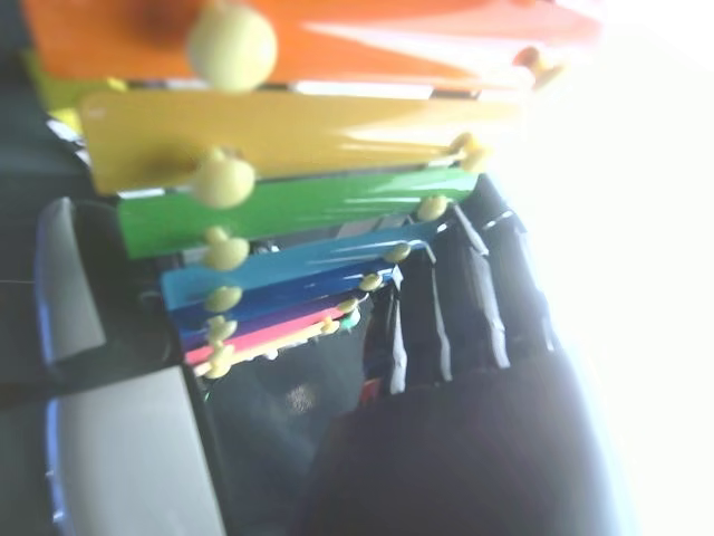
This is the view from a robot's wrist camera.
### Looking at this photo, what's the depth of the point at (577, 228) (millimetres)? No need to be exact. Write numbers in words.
Four hundred thirty-one millimetres

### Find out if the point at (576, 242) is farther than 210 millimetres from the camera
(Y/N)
Y

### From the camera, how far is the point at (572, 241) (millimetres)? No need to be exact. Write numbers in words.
Four hundred forty-one millimetres

